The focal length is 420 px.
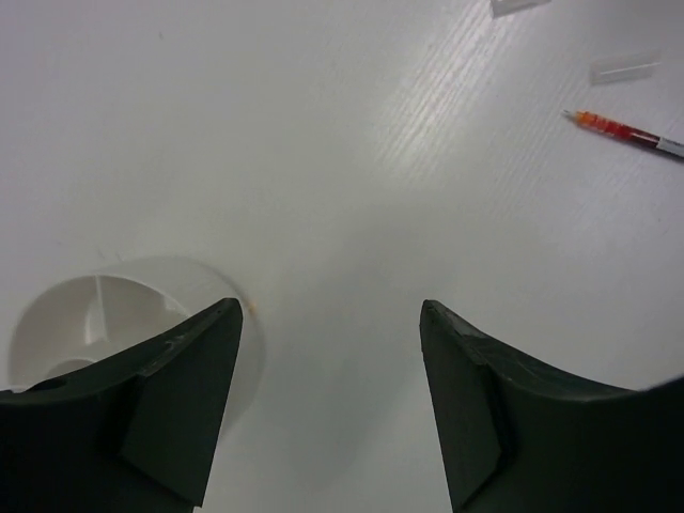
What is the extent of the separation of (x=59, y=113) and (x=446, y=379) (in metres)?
0.37

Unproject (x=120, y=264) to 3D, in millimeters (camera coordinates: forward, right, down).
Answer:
(278, -150, 2)

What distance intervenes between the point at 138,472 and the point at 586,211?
31.7 centimetres

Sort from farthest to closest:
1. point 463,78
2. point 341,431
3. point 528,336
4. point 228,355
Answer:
point 341,431, point 528,336, point 463,78, point 228,355

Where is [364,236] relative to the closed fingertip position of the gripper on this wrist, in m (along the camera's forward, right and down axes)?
(0.171, 0.021, -0.036)

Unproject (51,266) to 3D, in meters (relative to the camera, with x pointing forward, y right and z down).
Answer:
(0.352, -0.250, 0.004)

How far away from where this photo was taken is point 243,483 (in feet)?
1.20

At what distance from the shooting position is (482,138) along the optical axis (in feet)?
0.98

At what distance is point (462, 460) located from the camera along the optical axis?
0.10 metres

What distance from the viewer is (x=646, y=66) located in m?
0.28

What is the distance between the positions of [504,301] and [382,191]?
0.411 feet

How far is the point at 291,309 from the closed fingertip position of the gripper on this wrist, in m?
0.19

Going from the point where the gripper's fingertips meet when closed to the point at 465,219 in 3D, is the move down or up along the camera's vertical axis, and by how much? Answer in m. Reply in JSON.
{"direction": "up", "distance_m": 0.048}

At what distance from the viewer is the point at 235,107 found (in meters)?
0.32

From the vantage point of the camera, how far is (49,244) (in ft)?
1.14

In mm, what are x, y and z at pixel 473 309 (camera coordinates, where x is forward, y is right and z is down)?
(320, 99, 37)

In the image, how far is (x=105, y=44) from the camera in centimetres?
31.8

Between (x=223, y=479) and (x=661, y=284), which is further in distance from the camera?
(x=223, y=479)

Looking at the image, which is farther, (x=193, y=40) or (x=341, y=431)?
(x=341, y=431)

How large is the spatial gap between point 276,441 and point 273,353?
0.263 ft

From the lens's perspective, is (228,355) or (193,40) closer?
(228,355)

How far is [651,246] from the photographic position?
29.9 cm

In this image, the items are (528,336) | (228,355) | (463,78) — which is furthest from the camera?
(528,336)

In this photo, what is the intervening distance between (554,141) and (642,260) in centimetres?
10.9

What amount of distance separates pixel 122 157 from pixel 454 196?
262 millimetres

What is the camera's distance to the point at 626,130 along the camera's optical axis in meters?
0.29

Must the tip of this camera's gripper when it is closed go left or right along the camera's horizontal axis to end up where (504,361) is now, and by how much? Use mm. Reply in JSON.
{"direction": "right", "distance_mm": 40}
